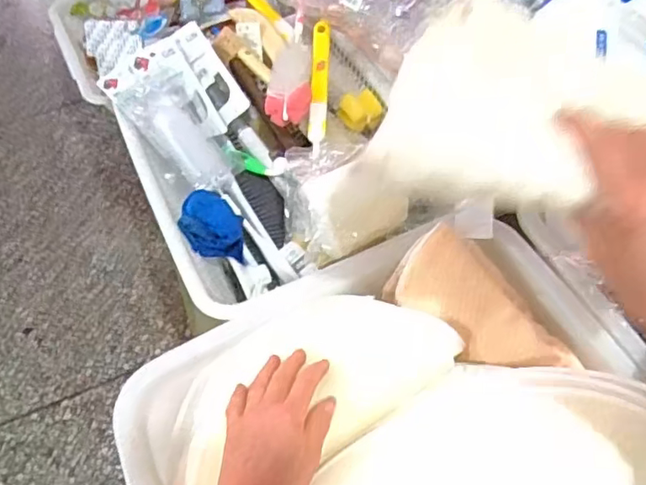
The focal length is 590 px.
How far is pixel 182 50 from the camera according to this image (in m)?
0.842

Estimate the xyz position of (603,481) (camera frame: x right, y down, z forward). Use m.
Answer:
(0.202, 0.171, 0.423)

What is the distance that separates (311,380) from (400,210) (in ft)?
0.740

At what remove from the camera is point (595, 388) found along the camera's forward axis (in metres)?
0.466

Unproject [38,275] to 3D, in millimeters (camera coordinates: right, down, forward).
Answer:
(-658, 77, 1359)

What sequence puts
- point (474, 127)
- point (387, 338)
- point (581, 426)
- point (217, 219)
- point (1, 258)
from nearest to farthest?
1. point (474, 127)
2. point (581, 426)
3. point (387, 338)
4. point (217, 219)
5. point (1, 258)

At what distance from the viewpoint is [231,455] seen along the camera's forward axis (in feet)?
1.636

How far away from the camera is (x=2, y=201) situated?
4.929ft

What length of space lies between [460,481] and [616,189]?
26.5cm

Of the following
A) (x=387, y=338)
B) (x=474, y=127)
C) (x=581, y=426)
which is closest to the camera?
(x=474, y=127)

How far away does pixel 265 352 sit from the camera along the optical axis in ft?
1.952

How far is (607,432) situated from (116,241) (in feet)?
3.906

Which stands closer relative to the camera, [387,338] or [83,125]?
[387,338]

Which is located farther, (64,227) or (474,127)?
(64,227)

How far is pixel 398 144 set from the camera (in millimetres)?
369

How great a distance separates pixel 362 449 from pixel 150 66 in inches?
23.80

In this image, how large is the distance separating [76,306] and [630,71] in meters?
1.136

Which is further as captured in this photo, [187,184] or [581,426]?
[187,184]

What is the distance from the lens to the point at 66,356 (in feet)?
4.014

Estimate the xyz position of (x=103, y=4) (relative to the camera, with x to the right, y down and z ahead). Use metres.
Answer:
(-0.386, -0.418, 1.034)

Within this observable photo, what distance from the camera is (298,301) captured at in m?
0.625

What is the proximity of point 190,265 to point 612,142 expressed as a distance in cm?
45.8

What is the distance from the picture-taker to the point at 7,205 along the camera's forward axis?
1.494m
